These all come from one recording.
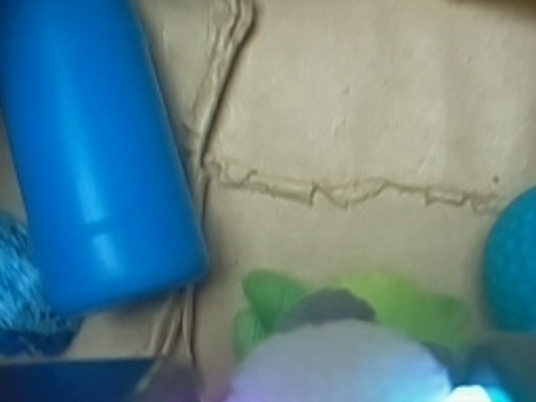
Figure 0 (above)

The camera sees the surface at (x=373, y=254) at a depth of 16.5 cm.
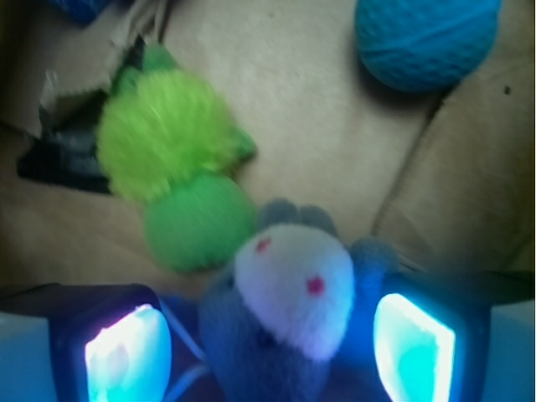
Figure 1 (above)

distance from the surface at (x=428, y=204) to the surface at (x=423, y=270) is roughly 2.6 cm
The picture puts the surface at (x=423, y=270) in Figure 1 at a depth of 10.3 cm.
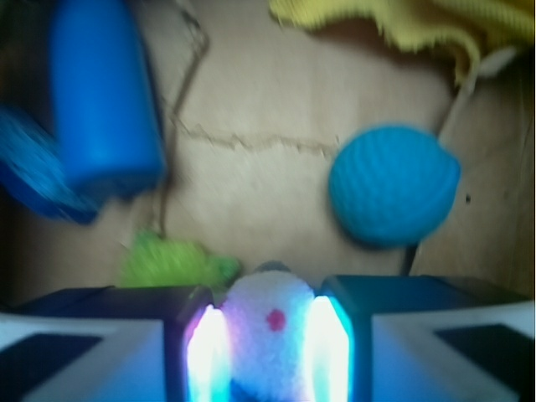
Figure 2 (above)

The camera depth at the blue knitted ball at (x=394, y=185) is 7.8 cm.
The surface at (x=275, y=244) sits 11.7 cm from the camera.
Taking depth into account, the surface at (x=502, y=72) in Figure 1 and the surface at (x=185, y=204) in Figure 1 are 12.5 cm apart.
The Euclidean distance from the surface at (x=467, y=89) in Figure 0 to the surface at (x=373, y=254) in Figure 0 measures 4.6 cm.
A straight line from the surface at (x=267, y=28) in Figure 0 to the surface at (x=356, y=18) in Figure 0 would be 2.2 cm long.
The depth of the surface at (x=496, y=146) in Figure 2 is 11.2 cm.
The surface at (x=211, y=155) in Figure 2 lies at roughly 11.7 cm from the camera.
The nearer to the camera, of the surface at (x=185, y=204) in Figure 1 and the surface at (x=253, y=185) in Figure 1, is the surface at (x=185, y=204) in Figure 1.
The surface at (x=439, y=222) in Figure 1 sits 9.8 cm from the camera.
